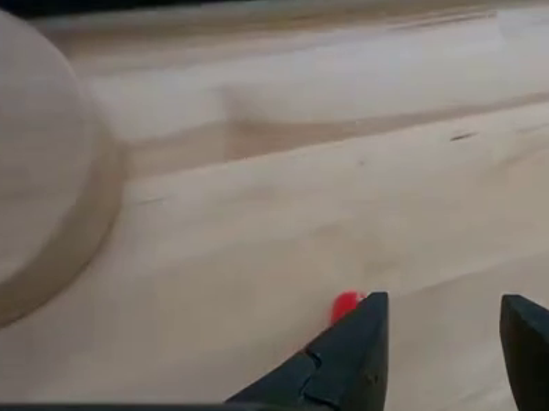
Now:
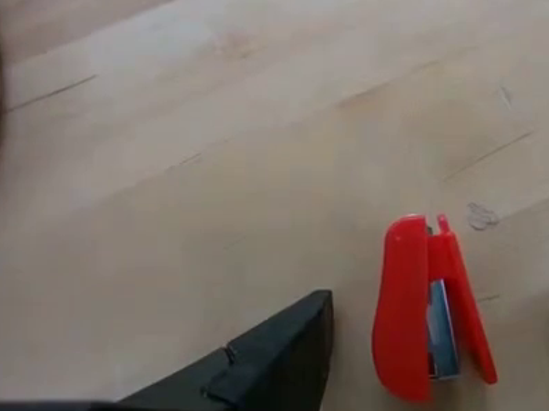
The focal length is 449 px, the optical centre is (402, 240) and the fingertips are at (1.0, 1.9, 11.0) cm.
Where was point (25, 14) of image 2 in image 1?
[141, 154]
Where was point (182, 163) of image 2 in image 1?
[221, 249]
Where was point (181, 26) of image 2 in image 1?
[232, 177]
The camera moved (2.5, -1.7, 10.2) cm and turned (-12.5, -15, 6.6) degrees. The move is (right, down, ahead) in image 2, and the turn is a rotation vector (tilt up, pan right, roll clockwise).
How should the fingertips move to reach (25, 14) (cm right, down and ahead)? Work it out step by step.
Match in image 1: (141, 154)
Lens distortion: small
With the camera's turn undone = (141, 154) rotated by (12.5, 15, -6.6) degrees = (258, 85)
Shift in x = 258 − 25 = 233 px
Pixels from centre = 258 − 402 = -144 px
Depth = (focal length × move right − pixels from centre × move ahead) / shift = (449 × 2.5 − (-144) × 10.2) / 233 = (1122.5 − (-1468.8)) / 233 = 2591.3 / 233 = 11.1 cm
Right of the camera ≈ -9.5 cm
Down from the camera ≈ -5.7 cm
Offset = (right, down, depth) − fingertips = (-9.5, -5.7, 11.1) − (1.0, 1.9, 11.0) = (-10.5, -7.6, 0.1) cm
Between the fingers? no
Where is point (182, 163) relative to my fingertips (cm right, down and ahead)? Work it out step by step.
Match in image 1: (221, 249)
Lens distortion: small
With the camera's turn undone = (221, 249) rotated by (12.5, 15, -6.6) degrees = (342, 166)
Shift in x = 342 − 182 = 160 px
Pixels from centre = 342 − 402 = -60 px
Depth = (focal length × move right − pixels from centre × move ahead) / shift = (449 × 2.5 − (-60) × 10.2) / 160 = (1122.5 − (-612)) / 160 = 1734.5 / 160 = 10.8 cm
Right of the camera = (x − centre x) × depth / focal length = (182 − 402) × 10.8 / 449 = -5.3 cm
Down from the camera = (y − centre y) × depth / focal length = (163 − 240) × 10.8 / 449 = -1.9 cm
Offset = (right, down, depth) − fingertips = (-5.3, -1.9, 10.8) − (1.0, 1.9, 11.0) = (-6.3, -3.8, -0.2) cm
Between the fingers? no
